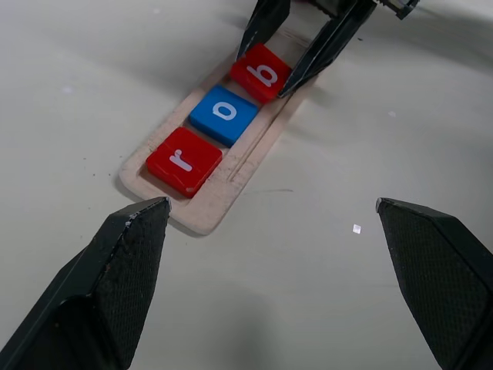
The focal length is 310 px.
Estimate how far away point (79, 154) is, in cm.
15.8
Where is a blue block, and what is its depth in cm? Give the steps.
Position in the image: (223, 115)
Edge pixels: (201, 102), (245, 128)
Apparent size = √((245 − 201)² + (128 − 102)²) = 51 px
Real size ≈ 3.1 cm
Distance from the camera = focal length × real size / apparent size = 310 × 3.1 / 51 = 18.8 cm
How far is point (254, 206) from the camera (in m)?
0.16
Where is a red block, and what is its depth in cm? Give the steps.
Position in the image: (186, 159)
Edge pixels: (160, 145), (208, 176)
Apparent size = √((208 − 160)² + (176 − 145)²) = 57 px
Real size ≈ 3.1 cm
Distance from the camera = focal length × real size / apparent size = 310 × 3.1 / 57 = 16.9 cm
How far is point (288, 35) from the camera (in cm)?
22.4
